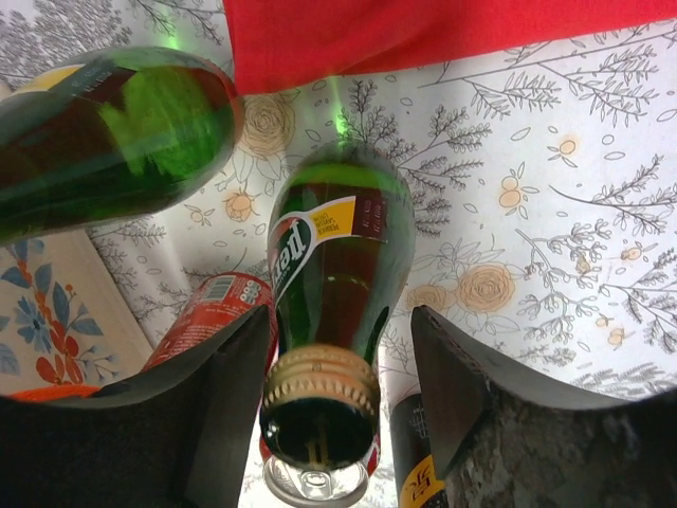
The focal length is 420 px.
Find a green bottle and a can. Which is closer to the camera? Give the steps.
Green bottle: pixel (342, 221), depth ≈ 14.5 cm
Can: pixel (229, 293), depth ≈ 25.5 cm
Comparison: 14.5 < 25.5
Closer to the camera: green bottle
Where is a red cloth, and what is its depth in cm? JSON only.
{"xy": [290, 42], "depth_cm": 21.1}
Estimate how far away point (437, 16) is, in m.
0.202
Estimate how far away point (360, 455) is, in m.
0.095
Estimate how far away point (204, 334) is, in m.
0.220
